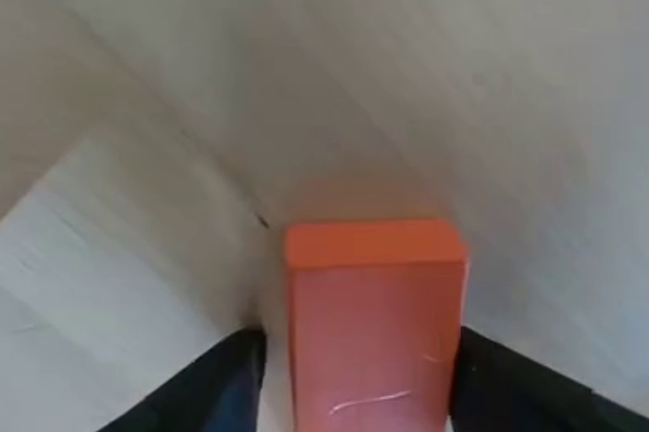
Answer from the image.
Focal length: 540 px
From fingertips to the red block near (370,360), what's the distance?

20 mm.

